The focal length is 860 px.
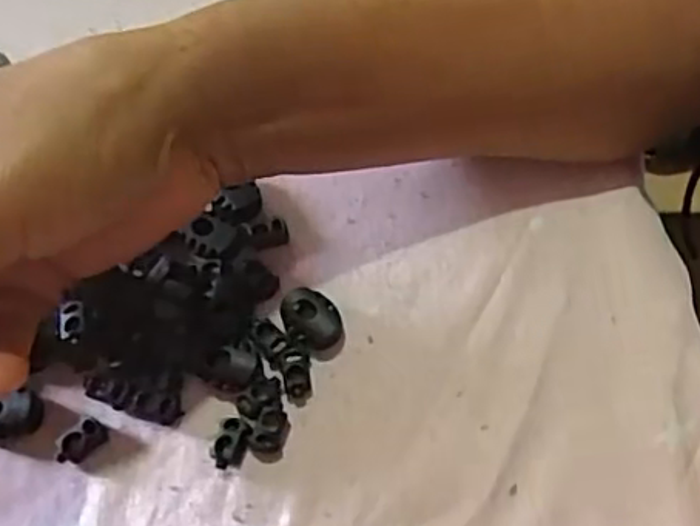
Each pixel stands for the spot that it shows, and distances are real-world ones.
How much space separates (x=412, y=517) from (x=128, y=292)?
0.12 metres

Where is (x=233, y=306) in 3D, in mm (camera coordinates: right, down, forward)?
(-40, 15, 310)

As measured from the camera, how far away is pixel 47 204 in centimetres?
23.6

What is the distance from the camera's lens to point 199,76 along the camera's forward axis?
9.89 inches

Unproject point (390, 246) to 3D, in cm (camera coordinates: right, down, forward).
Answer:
(1.6, -0.6, 31.9)

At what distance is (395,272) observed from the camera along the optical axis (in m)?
0.31

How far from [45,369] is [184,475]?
0.06 m

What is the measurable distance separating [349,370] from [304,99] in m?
0.10

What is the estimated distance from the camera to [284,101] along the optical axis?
0.27 meters

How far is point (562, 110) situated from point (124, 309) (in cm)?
16.8

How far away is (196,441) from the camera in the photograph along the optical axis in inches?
11.60

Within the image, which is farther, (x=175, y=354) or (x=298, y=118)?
(x=175, y=354)

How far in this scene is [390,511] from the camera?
0.28 meters

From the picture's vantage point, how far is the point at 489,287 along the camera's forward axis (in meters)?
0.31

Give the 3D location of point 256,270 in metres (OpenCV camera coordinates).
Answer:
(-0.032, 0.002, 0.315)

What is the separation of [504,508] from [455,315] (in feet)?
0.22

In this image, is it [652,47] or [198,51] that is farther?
[652,47]

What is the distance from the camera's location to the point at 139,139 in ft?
0.79

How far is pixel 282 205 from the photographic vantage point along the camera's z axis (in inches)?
12.84

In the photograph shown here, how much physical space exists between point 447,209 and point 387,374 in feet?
0.22

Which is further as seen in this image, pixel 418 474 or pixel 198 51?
pixel 418 474

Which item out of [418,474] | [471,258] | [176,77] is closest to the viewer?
[176,77]

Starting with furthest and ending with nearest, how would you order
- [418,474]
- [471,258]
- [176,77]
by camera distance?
[471,258] > [418,474] > [176,77]
